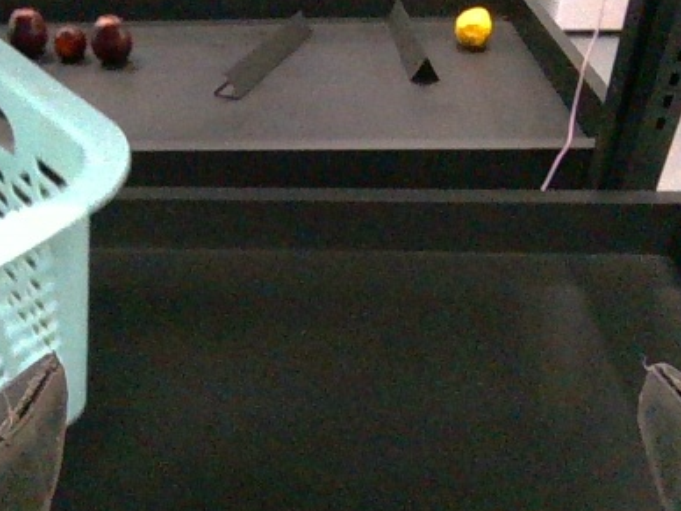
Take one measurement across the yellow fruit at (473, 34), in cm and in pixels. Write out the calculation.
True size ≈ 8.2 cm
Opposite edges: (473, 7), (473, 51)
Apparent size = 51 - 7 = 44 px
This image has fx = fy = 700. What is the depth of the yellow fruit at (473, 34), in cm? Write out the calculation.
Depth = focal length · true size / apparent size = 700 · 8.2 / 44 = 130.5 cm
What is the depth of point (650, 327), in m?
0.697
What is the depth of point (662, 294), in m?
0.737
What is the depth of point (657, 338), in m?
0.685
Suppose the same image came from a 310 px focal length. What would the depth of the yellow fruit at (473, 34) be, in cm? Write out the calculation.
Depth = focal length · true size / apparent size = 310 · 8.2 / 44 = 57.8 cm
